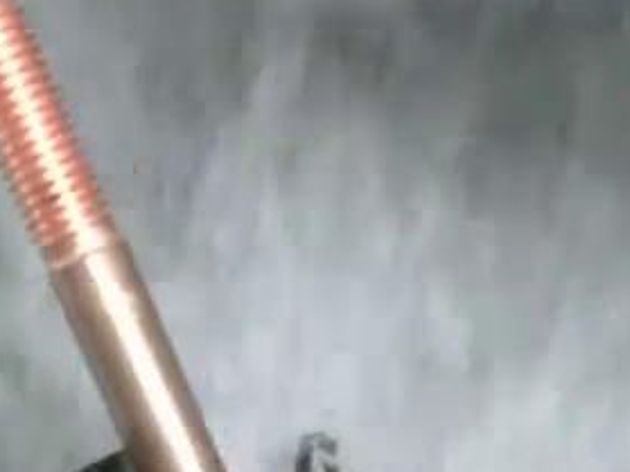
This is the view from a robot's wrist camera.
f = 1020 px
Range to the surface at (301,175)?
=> About 17.1 cm from the camera.
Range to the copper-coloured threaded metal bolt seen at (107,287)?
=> About 11.8 cm from the camera.
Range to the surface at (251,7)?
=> About 16.5 cm from the camera.
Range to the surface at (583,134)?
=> About 16.8 cm from the camera.
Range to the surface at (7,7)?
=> About 12.2 cm from the camera.
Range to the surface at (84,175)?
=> About 12.0 cm from the camera.
